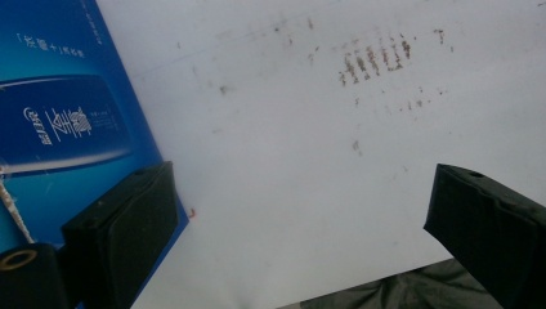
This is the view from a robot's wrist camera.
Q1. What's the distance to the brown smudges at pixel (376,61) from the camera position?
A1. ~270 millimeters

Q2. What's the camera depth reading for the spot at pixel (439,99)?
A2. ~278 millimeters

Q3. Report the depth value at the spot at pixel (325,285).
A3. ~325 millimeters

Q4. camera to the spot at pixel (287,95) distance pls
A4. ~277 millimeters

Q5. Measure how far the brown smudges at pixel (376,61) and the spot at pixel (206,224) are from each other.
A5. ~244 millimeters

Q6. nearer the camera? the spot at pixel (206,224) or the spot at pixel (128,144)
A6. the spot at pixel (128,144)

